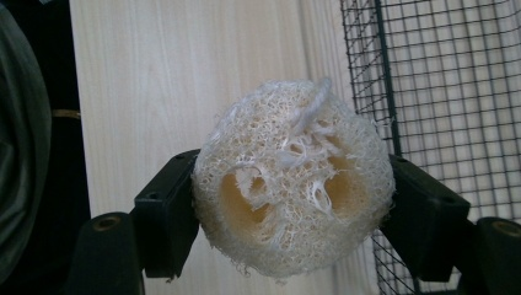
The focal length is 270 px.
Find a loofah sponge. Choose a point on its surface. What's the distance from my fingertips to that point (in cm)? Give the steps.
Where the fingertips would meet: at (281, 162), depth ~ 11.2 cm
Loofah sponge: at (294, 181), depth ~ 7.3 cm
Forward = object depth - fingertip depth = 7.3 - 11.2 = -3.9 cm
Right of the fingertips ~ 0.1 cm
Down from the fingertips ~ 0.3 cm
Straight-line distance = sqrt(forward**2 + right**2 + down**2) = sqrt((-3.9)**2 + 0.1**2 + 0.3**2) = 3.9 cm
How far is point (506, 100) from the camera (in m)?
0.23
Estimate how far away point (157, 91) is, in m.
0.24
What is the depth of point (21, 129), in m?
0.31
